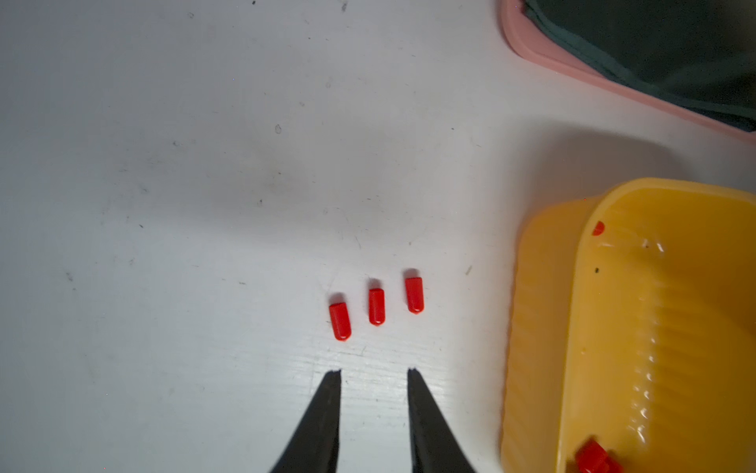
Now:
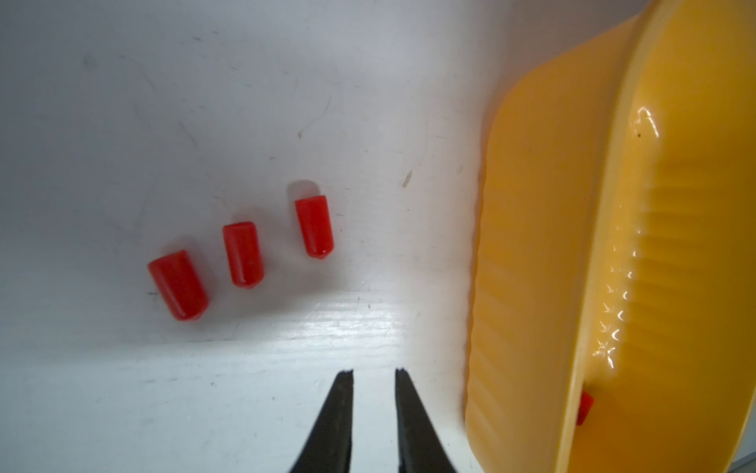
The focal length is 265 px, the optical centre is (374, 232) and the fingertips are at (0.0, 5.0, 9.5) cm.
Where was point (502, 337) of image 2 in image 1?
[527, 381]
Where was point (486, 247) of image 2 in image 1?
[517, 316]
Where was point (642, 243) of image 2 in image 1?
[659, 330]
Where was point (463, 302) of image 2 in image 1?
[501, 356]
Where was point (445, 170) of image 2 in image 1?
[493, 265]
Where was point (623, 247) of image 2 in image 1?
[644, 333]
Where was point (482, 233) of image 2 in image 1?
[515, 307]
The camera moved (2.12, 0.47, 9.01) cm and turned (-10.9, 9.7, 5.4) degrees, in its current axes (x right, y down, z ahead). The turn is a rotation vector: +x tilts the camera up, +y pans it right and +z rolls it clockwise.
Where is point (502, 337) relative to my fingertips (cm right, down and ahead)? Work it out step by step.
In image 1: (527, 381)
Lens distortion: small, but non-square pixels can throw off triangulation
Estimated depth ≈ 12.0 cm
Right of the camera ≈ 5.8 cm
Down from the camera ≈ 4.5 cm
Offset = (right, down, depth) − fingertips = (5.8, 4.5, 12.0) − (0.0, 5.0, 9.5) = (5.8, -0.5, 2.5) cm
Between the fingers? no
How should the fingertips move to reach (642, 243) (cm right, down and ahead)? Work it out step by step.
In image 1: (659, 330)
Lens distortion: small
Without the rotation = (659, 330) rotated by (10.9, -9.7, -5.4) degrees = (573, 246)
Parallax in x = 573 − 642 = -69 px
Pixels from centre = 573 − 374 = 199 px
Depth = (focal length × move right − pixels from centre × move ahead) / parallax = (265 × 2.12 − 199 × 9.01) / (-69) = (561.8 − 1792.99) / (-69) = -1231.19 / (-69) = 17.8 cm
Right of the camera = (x − centre x) × depth / focal length = (642 − 374) × 17.8 / 265 = 18.0 cm
Down from the camera = (y − centre y) × depth / focal length = (243 − 232) × 17.8 / 265 = 0.7 cm
Offset = (right, down, depth) − fingertips = (18.0, 0.7, 17.8) − (0.0, 5.0, 9.5) = (18.0, -4.3, 8.3) cm
Between the fingers? no
